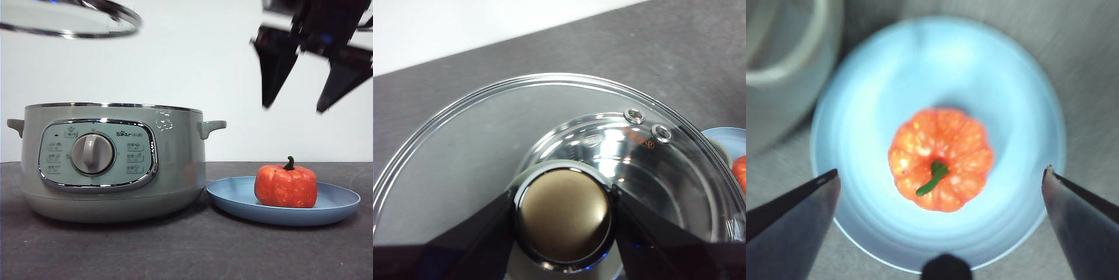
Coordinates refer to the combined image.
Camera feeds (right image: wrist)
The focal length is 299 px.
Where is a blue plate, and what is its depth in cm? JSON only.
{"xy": [876, 79], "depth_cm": 26.5}
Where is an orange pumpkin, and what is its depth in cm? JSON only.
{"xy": [941, 159], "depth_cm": 20.7}
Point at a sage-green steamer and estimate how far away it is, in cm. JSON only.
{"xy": [764, 39], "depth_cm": 15.8}
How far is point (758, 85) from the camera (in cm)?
15.5
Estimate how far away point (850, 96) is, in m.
0.260
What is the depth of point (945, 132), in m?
0.208
